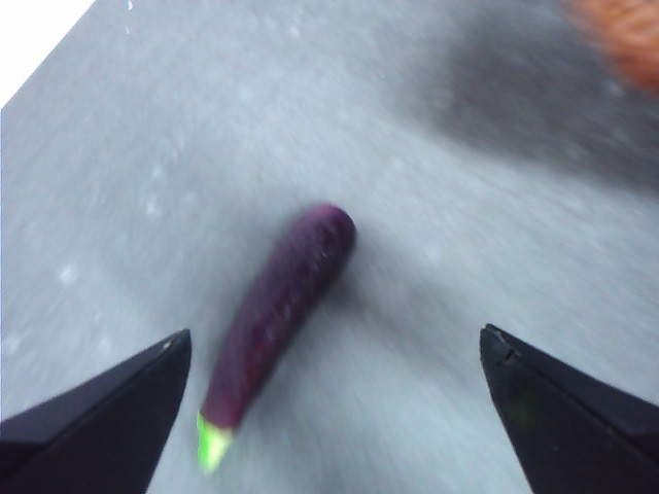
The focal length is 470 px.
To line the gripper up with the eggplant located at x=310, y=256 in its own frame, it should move 1.6 centimeters left and 3.2 centimeters down.
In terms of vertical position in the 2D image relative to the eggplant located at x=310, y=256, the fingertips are further down.
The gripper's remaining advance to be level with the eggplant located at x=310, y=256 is 14.7 centimeters.
